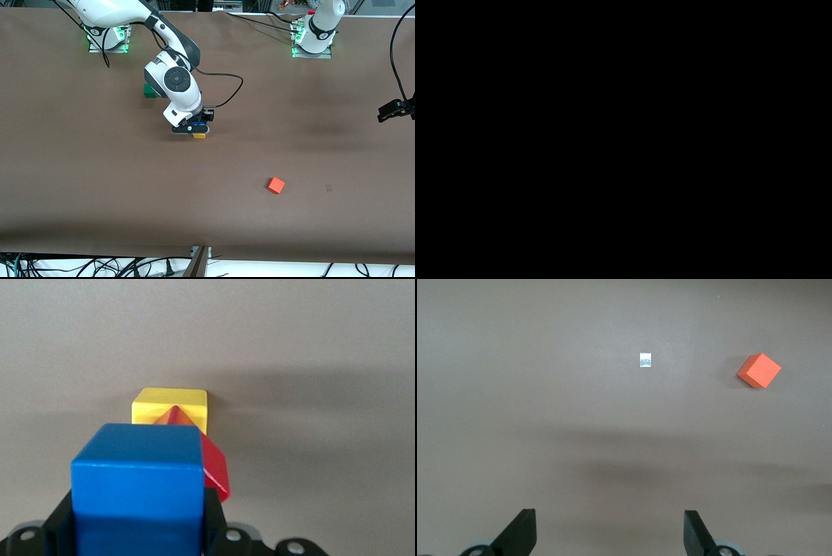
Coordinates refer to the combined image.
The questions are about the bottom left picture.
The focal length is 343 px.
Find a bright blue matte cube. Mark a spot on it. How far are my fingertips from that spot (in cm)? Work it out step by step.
Where the fingertips would meet: pixel (145, 506), depth: about 16.4 cm
Bright blue matte cube: pixel (138, 511), depth: about 13.3 cm
Ahead = object depth - fingertip depth = 13.3 - 16.4 = -3.1 cm
Right of the fingertips: about -0.1 cm
Down from the fingertips: about -0.9 cm
Straight-line distance = sqrt(ahead^2 + right^2 + down^2) = sqrt((-3.1)^2 + (-0.1)^2 + (-0.9)^2) = 3.2 cm
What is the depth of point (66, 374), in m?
0.27
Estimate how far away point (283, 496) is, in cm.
27.6
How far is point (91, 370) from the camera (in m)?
0.27
